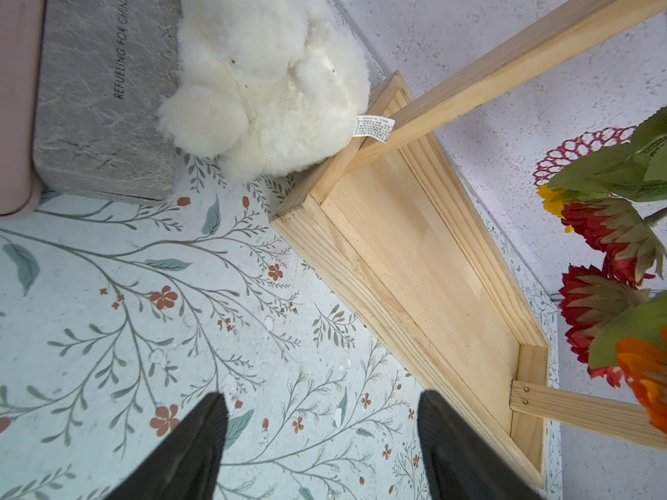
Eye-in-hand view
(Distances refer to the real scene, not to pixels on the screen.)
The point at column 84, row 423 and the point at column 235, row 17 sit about 222 mm from each other.
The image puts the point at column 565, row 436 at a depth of 694 mm.
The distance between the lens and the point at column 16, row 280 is 150 mm.
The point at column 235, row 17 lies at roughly 126 mm from the camera.
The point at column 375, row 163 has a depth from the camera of 349 mm.
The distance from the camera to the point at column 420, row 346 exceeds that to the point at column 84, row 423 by 131 mm.
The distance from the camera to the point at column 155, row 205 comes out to 194 mm.
